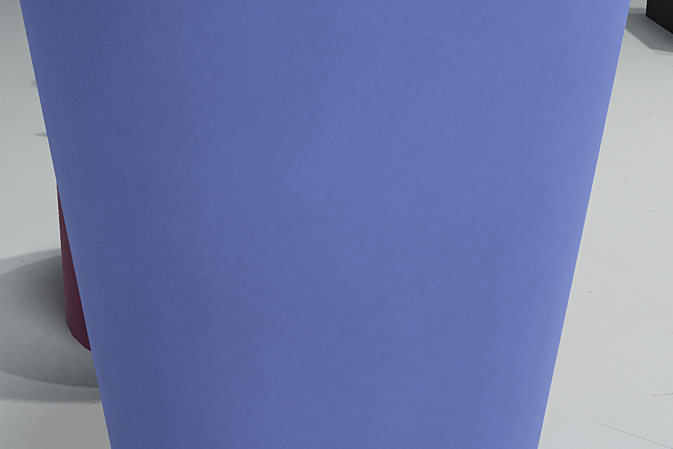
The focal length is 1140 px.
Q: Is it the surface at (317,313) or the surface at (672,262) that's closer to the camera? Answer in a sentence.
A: Comparing the surface at (317,313) and the surface at (672,262), the smaller distance from the camera belongs to the surface at (317,313).
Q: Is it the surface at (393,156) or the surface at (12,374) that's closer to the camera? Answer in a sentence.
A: Comparing the surface at (393,156) and the surface at (12,374), the smaller distance from the camera belongs to the surface at (393,156).
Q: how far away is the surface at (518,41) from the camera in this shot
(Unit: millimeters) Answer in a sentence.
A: The camera sees the surface at (518,41) at a depth of 137 mm.
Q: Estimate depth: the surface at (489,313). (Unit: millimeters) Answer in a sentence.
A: Judging by eye, the surface at (489,313) is 152 mm from the camera.
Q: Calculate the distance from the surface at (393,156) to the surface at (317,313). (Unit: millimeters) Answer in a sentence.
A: Measured in 3D, the distance from the surface at (393,156) to the surface at (317,313) is 23 mm.
